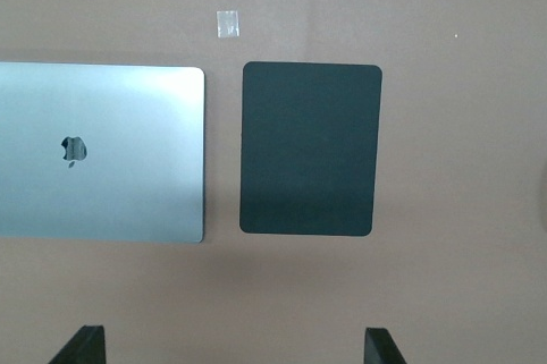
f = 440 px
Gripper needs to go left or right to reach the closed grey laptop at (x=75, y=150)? left
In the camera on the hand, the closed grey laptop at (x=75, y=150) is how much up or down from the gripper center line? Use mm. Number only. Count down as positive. -56
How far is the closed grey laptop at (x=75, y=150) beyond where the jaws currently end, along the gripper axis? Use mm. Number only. 364
